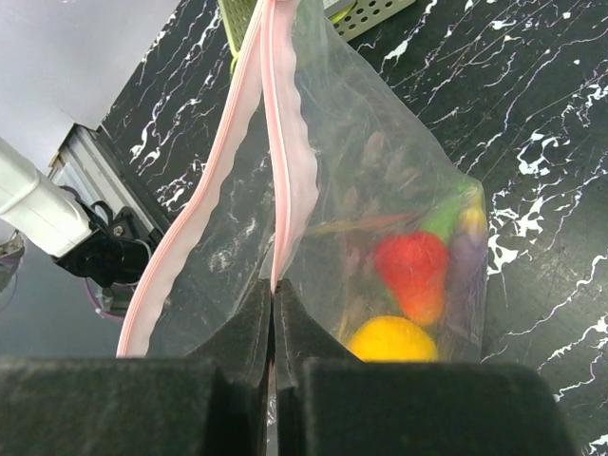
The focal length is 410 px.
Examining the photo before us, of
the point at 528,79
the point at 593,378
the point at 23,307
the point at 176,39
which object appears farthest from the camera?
the point at 23,307

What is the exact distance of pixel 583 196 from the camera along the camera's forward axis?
0.36 m

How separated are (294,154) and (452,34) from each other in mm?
420

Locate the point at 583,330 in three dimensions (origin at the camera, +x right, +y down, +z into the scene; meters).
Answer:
(0.228, 0.084, 0.348)

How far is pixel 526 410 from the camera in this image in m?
0.03

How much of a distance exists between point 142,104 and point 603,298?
645mm

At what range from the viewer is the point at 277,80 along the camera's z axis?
4.09 inches

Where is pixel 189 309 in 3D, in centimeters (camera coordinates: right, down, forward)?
(-10.8, 7.6, 38.0)

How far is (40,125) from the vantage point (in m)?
0.68

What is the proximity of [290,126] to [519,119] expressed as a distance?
368mm

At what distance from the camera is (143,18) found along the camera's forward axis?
670 mm

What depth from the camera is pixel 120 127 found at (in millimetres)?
669

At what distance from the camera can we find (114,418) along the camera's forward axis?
2.9 centimetres

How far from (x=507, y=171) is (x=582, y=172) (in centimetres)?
5.8

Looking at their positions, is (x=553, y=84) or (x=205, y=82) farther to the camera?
(x=205, y=82)

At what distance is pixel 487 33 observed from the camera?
1.397ft

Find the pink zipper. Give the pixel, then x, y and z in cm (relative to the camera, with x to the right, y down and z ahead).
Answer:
(290,142), at (-0.4, -2.1, 10.1)
